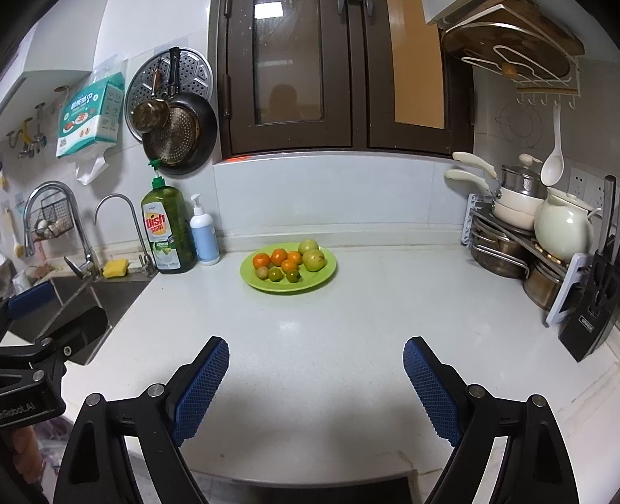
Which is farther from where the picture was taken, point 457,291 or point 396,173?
point 396,173

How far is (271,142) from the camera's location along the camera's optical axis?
0.636m

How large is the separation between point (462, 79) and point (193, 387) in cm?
89.8

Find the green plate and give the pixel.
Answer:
(313, 283)

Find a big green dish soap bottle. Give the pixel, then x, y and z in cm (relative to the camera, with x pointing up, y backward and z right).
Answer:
[167,232], at (5.2, -53.4, -34.5)

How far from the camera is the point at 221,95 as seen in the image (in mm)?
548

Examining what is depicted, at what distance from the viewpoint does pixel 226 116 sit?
22.99 inches

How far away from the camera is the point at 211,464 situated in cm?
18.9

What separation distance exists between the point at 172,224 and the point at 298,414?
498 mm

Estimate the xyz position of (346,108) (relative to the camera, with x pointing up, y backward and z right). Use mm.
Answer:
(391, -594, 97)

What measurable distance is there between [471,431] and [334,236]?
24.90 inches

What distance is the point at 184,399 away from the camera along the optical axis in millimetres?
67

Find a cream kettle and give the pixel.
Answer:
(563,226)

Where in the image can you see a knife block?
(595, 301)

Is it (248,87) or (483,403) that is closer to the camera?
(483,403)

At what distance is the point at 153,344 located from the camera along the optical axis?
1.186 ft

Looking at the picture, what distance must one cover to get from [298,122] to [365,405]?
2.152 ft

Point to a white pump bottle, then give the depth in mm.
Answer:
(204,237), 583 mm

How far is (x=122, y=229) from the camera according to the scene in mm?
657

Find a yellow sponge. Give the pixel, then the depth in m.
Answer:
(116, 267), 0.614 m

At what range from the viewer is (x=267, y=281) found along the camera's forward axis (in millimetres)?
528

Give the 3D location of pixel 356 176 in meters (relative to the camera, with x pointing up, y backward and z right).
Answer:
(0.196, -0.614, 0.119)

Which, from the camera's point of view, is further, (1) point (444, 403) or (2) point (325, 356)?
(2) point (325, 356)
